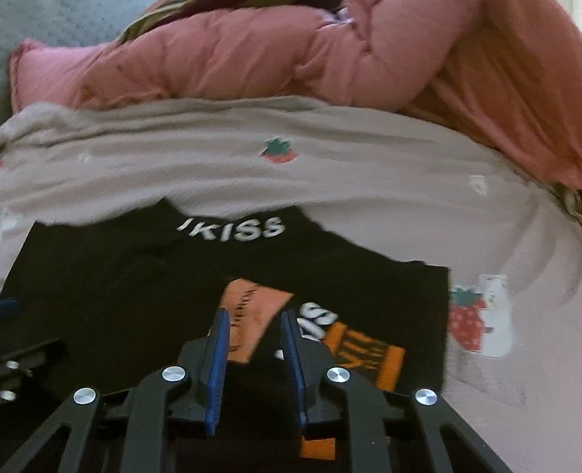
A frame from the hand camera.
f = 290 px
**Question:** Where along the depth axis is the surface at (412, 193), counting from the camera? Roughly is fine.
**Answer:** 12 in

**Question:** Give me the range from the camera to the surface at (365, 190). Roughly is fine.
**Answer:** 12 in

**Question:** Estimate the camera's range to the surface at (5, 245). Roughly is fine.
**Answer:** 9 in

